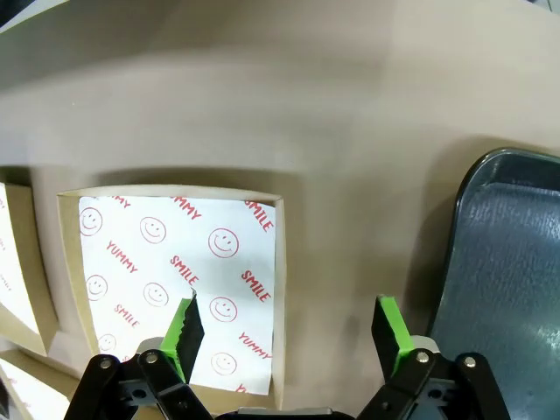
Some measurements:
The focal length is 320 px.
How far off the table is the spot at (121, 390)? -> It's 0.092 metres up.
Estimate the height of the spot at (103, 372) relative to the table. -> It's 0.094 metres up.
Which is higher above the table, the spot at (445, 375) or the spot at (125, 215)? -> The spot at (445, 375) is higher.
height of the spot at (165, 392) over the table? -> Its height is 0.095 metres.
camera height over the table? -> It's 0.163 metres up.
